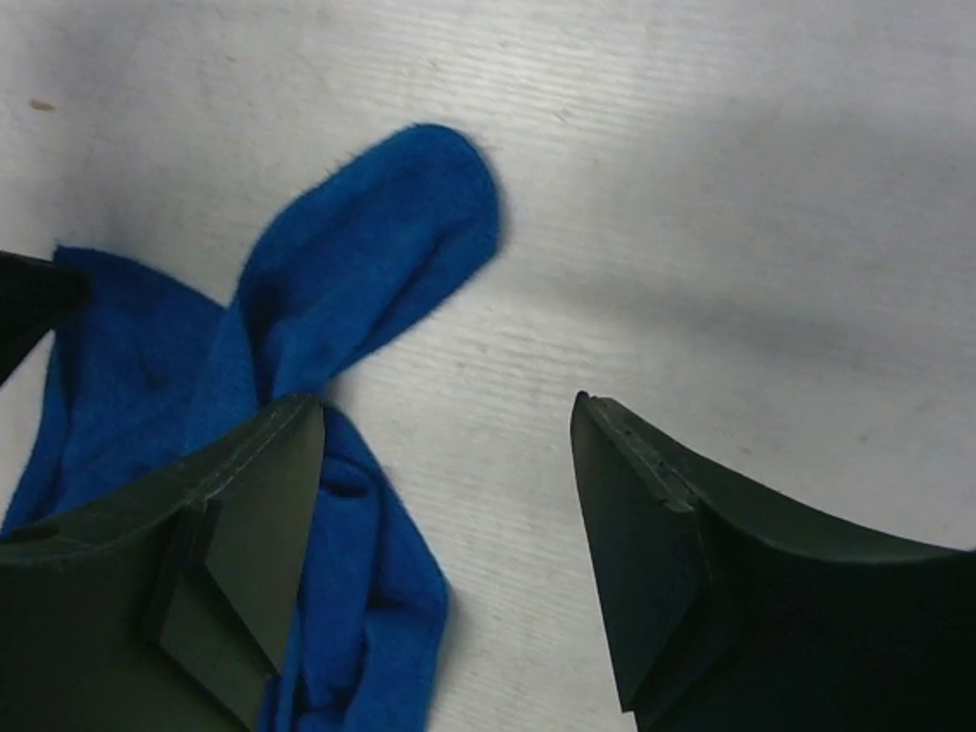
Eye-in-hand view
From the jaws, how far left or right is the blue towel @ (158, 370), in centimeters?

11.7 cm left or so.

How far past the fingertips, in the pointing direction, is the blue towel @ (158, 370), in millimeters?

82 mm in the pointing direction.

